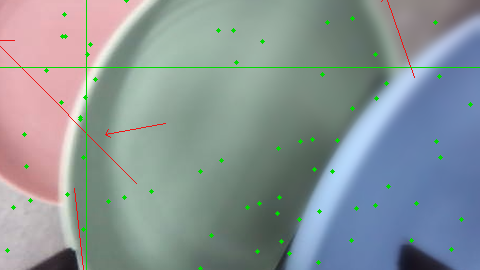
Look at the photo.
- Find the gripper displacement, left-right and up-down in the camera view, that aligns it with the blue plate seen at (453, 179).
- right by 7.5 cm and up by 0.0 cm
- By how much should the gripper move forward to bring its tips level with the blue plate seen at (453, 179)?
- 4.9 cm
